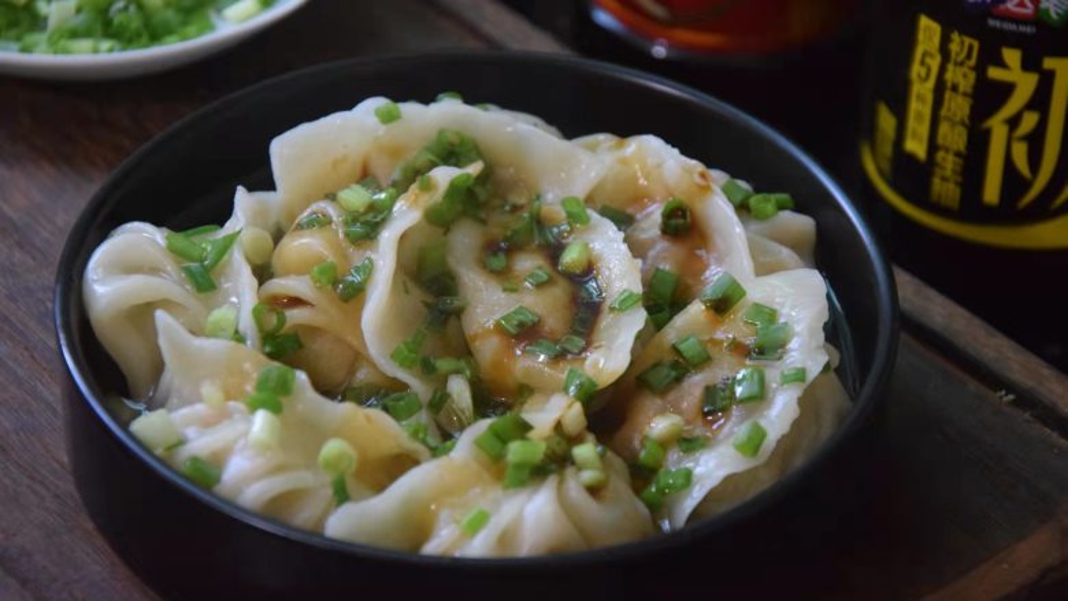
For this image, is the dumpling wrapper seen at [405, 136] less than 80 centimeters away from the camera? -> Yep
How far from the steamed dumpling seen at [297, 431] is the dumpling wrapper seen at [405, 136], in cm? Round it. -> Around 9 centimeters
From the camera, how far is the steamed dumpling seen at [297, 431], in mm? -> Around 454 millimeters
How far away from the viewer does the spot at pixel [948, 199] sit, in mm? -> Around 611 millimeters
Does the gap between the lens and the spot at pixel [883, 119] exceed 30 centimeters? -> Yep
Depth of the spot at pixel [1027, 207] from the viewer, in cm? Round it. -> Around 60 centimeters
